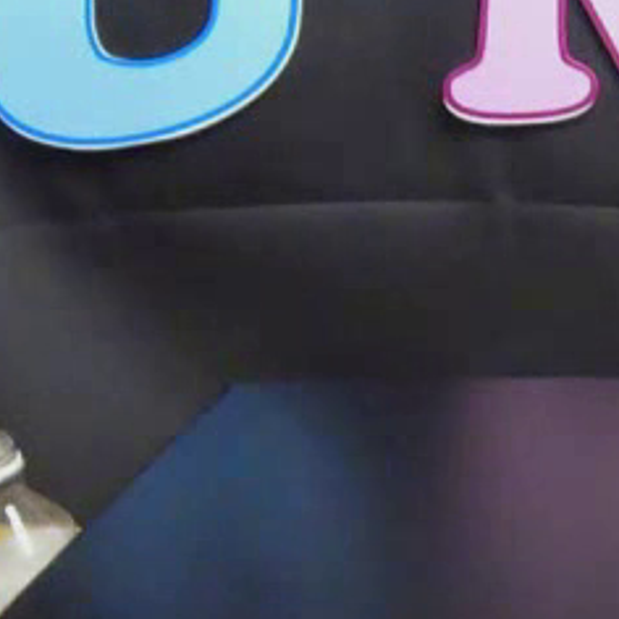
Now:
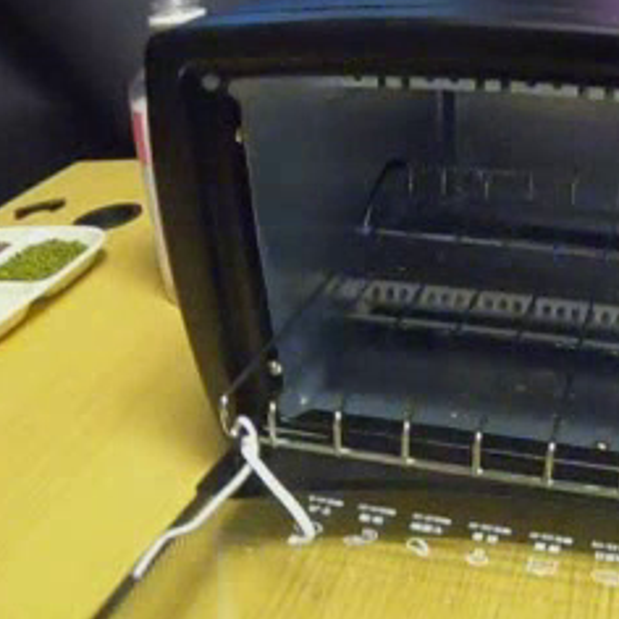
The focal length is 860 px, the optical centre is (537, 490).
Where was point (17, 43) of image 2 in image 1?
out of view
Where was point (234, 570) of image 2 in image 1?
out of view
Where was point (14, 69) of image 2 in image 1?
out of view
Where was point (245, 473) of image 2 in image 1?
out of view
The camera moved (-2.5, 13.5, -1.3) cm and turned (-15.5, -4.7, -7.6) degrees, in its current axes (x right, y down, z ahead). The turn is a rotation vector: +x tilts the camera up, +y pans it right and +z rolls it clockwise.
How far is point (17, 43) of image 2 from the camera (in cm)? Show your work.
In image 1: out of view, so can't triangulate
Depth by eye ≈ 58.5 cm
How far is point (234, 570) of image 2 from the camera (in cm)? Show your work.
In image 1: out of view, so can't triangulate
Depth by eye ≈ 29.9 cm
